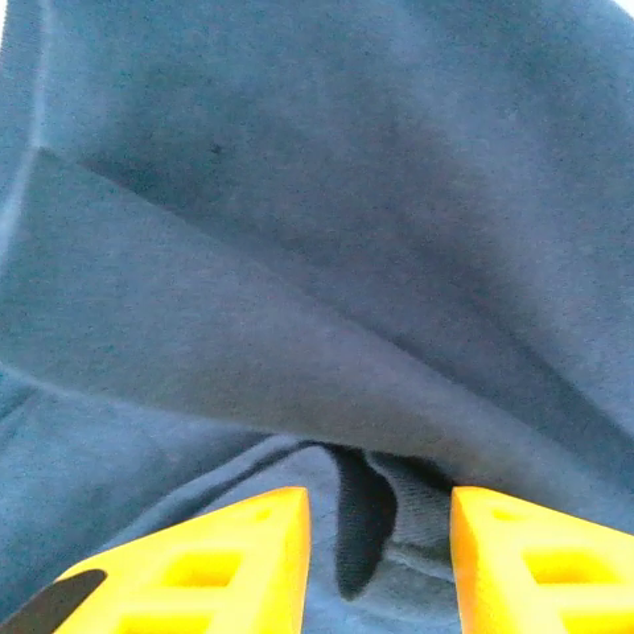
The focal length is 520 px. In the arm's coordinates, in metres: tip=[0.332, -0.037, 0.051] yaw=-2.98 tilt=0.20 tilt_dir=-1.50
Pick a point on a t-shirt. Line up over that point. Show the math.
T-shirt: pixel (423, 198)
Spot straight below the gripper: (378, 476)
Offset right in the image ≈ 0.010 m
Offset up in the image ≈ 0.054 m
Image right, in the arm's axes = (cos(yaw), sin(yaw)) = (cos(-2.98), sin(-2.98)) = (-0.987, -0.161)
Image up, in the arm's axes = (-sin(yaw), cos(yaw)) = (0.161, -0.987)
Move = offset right × image right + offset up × image up = 0.010 × (-0.987, -0.161) + 0.054 × (0.161, -0.987) = (-0.001, -0.055) m
Target = tip + move = (0.332, -0.037) + (-0.001, -0.055) = (0.331, -0.092) m
Distance to move = √((-0.001)² + (-0.055)²) = 0.055 m
Lined up before the move (within 0.02 m)? 0.055 ≥ 0.02, so no
